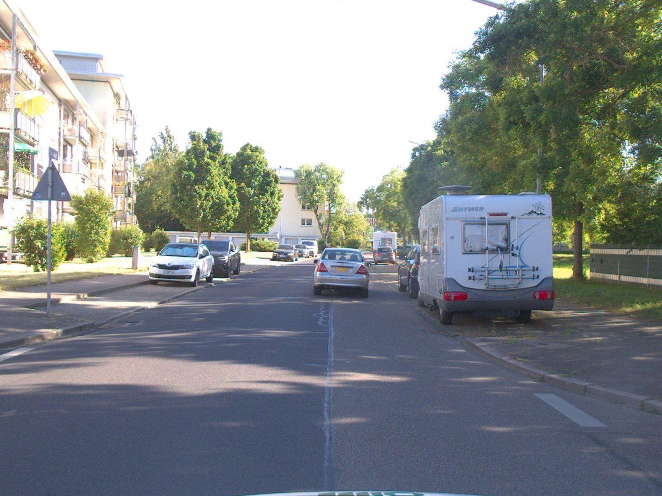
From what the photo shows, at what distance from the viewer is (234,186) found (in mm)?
64733

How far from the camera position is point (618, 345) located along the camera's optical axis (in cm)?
1014

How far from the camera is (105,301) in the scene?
1715cm

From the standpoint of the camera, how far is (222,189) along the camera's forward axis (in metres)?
53.1

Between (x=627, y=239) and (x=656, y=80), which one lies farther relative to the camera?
(x=627, y=239)

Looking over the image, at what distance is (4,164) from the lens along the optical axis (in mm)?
32170

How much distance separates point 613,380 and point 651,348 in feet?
8.27

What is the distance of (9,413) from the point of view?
5927mm

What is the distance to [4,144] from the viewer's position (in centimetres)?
3217

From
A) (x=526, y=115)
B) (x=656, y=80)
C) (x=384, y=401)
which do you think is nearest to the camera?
(x=384, y=401)

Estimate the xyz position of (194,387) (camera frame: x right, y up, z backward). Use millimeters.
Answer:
(-1437, -1399, -7034)

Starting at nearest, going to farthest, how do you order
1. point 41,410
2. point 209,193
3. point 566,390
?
point 41,410, point 566,390, point 209,193

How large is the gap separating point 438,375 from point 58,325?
24.5 feet

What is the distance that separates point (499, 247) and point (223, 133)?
5473cm

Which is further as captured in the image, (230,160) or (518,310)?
(230,160)

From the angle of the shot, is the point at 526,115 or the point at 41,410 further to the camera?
the point at 526,115

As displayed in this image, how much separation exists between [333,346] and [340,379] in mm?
2530

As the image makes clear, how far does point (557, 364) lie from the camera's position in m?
8.90

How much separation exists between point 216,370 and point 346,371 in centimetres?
158

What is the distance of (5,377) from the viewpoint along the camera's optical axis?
759 centimetres

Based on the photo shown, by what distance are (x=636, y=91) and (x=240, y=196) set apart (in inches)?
2354

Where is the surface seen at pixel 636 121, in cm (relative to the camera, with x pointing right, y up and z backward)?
(676, 267, -1470)

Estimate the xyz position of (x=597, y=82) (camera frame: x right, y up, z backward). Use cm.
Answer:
(641, 379, -1602)
